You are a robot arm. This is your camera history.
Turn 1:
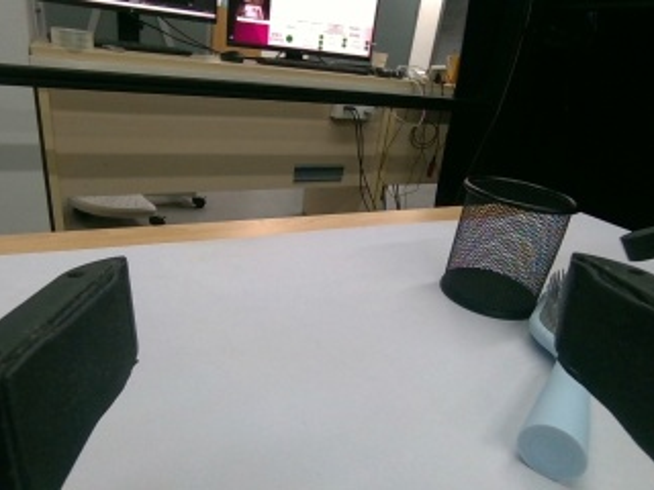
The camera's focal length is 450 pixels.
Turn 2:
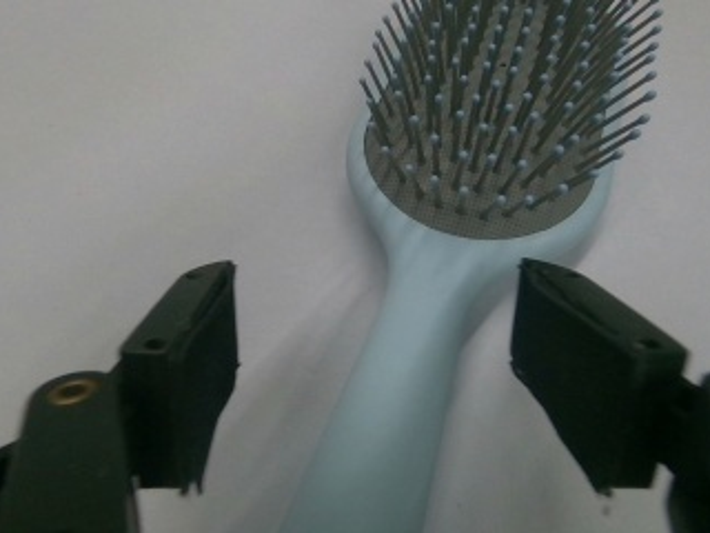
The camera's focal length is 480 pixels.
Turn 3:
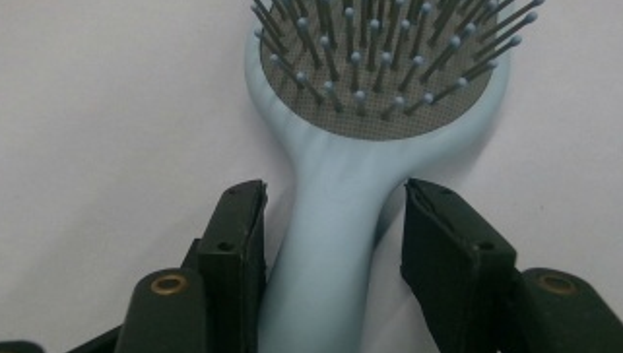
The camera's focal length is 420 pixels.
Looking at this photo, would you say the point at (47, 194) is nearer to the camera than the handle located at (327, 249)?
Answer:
no
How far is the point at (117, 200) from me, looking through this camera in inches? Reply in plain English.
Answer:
Maybe 5 in.
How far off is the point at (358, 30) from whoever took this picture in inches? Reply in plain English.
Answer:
It's roughly 4 in from the lens.
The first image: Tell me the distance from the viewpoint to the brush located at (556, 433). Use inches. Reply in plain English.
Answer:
Roughly 9 in from the viewpoint.
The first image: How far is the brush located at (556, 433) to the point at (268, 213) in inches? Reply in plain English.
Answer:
Approximately 83 in.
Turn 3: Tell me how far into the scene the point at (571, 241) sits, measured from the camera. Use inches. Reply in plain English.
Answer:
Roughly 4 in from the viewpoint.
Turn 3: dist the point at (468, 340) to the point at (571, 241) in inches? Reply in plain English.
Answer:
Roughly 2 in in a straight line.
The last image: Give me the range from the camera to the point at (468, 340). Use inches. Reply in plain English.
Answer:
Approximately 3 in.
